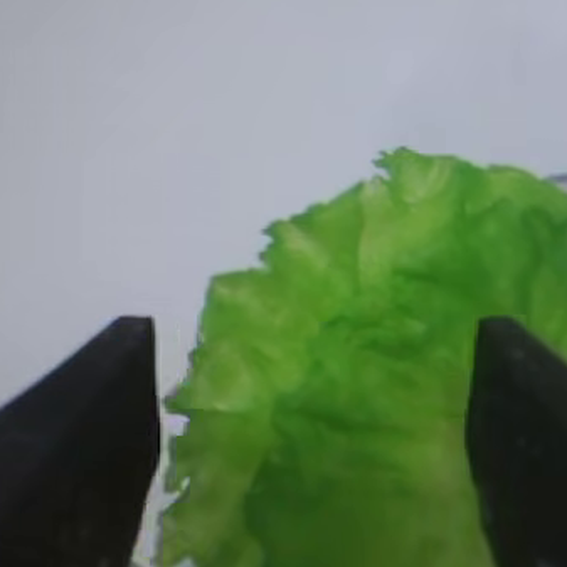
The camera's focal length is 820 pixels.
[request] Need to align with the bright green ruffled lettuce leaf: what's my horizontal and vertical correction?
a) right 0.002 m, down 0.033 m
b) right 0.002 m, up 0.033 m
[reply] a
[request] Along the approach axis only, how far from the fingertips to the bright green ruffled lettuce leaf, in m?
[reply] 0.007 m.
